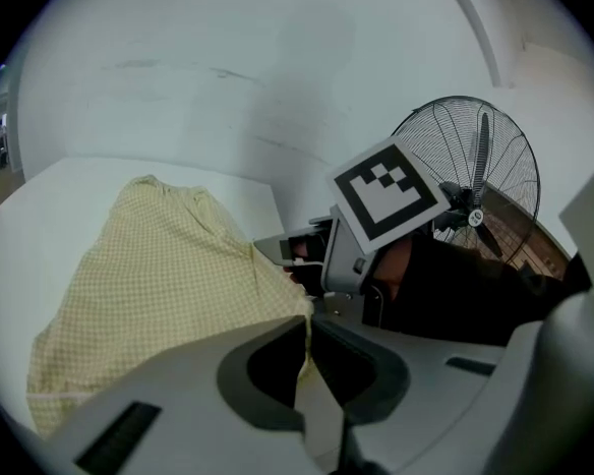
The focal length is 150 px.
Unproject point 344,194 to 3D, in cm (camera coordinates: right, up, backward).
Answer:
(3.4, 3.2, -10.7)

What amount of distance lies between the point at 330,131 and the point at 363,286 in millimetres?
532

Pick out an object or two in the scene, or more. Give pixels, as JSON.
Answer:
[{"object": "fabric", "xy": [163, 279]}]

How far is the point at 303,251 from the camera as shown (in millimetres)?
151

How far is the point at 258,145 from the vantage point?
434 mm

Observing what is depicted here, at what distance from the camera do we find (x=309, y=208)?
2.104 feet

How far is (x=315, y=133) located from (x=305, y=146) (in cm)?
5.6

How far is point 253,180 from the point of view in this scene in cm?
50.1

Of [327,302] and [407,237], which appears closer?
[407,237]

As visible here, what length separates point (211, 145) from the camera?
0.391m

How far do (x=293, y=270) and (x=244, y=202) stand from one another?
28.3cm

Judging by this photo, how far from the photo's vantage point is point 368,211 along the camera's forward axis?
0.323 ft

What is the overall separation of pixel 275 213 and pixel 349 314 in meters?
0.339

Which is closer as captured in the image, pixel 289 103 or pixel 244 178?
pixel 289 103

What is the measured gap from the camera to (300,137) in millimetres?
450

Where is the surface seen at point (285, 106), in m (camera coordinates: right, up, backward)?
(-0.039, 0.388, -0.375)

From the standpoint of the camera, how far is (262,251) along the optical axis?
0.560 feet

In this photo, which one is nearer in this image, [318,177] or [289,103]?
[289,103]
